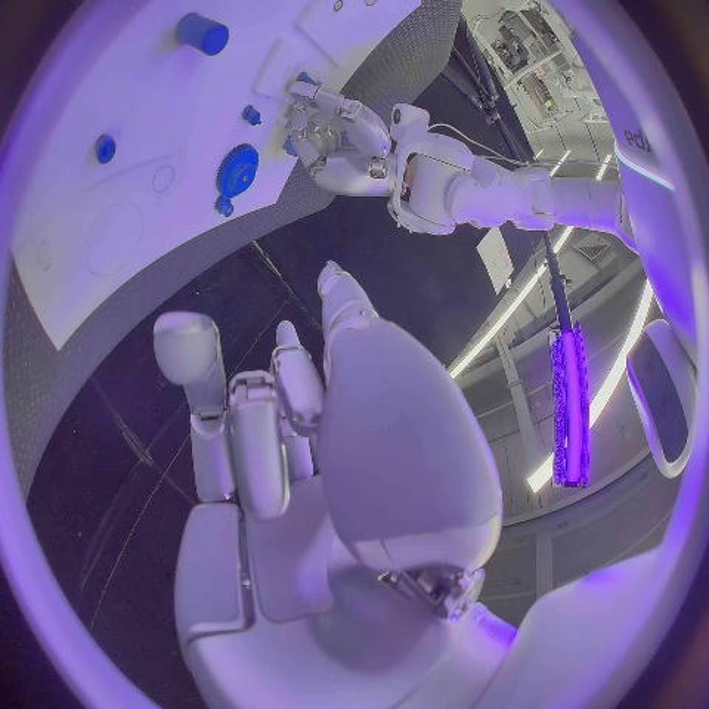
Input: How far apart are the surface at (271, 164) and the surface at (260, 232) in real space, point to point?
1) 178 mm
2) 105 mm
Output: 1)
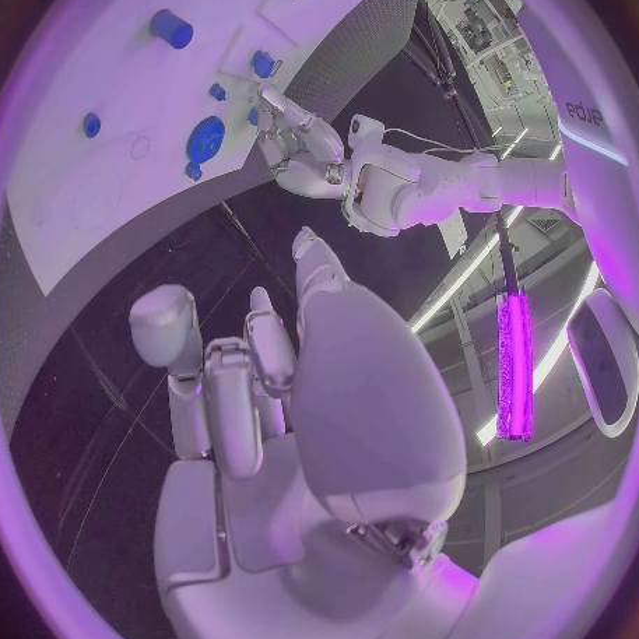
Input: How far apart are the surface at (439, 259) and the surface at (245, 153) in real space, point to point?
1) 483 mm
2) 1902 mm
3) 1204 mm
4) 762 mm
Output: 3)
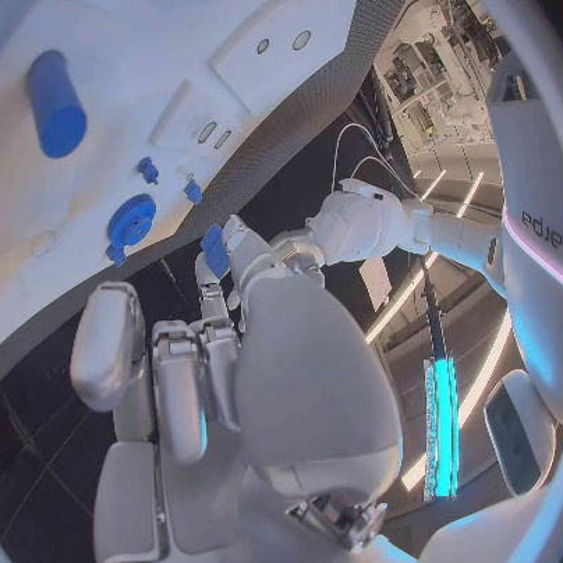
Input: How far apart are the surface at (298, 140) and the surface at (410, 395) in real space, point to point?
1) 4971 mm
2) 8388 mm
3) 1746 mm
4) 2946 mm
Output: 4)
